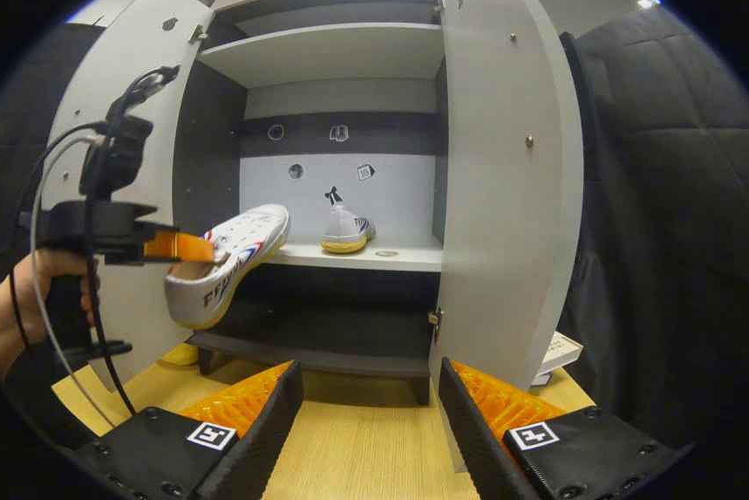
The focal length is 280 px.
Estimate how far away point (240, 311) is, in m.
0.545
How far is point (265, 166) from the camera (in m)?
0.616
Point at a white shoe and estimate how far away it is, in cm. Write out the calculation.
Location: (350, 229)
Endpoints: (327, 222), (363, 246)
Apparent size = √((363 - 327)² + (246 - 222)²) = 43 px
Real size ≈ 6.7 cm
Distance from the camera = focal length × real size / apparent size = 280 × 6.7 / 43 = 43.6 cm
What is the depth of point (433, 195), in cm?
61.7
